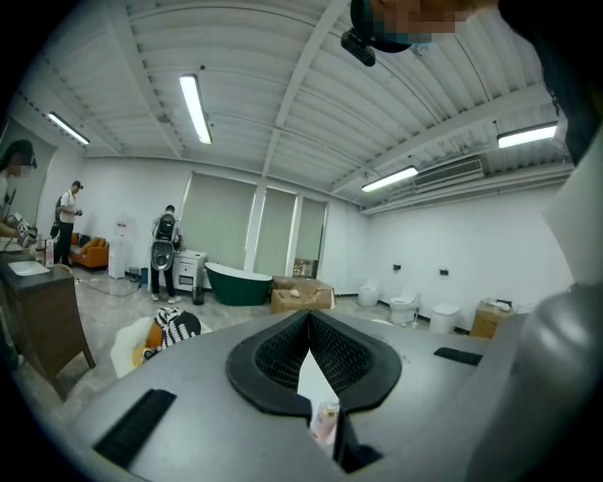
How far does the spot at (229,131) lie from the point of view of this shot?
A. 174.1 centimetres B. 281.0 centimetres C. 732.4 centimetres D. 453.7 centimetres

A

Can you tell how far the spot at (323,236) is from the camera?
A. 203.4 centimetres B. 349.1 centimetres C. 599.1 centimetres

B

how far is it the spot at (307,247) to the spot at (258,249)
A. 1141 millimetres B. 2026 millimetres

A

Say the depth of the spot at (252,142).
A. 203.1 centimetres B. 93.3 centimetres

A

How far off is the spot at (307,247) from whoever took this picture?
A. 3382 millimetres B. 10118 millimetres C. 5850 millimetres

A

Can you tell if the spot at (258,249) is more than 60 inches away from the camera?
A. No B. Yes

B

